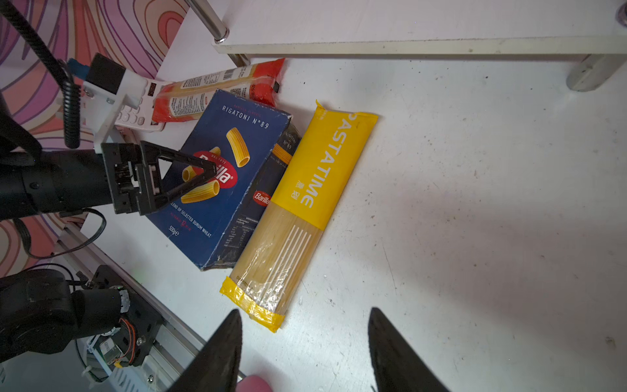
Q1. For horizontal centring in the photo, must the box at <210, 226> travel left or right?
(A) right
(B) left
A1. (A)

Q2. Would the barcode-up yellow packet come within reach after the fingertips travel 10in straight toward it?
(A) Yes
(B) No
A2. (A)

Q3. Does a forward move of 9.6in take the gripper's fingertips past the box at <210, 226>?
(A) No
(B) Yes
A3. (B)

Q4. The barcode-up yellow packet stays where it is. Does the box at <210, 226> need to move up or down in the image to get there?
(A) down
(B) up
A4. (A)

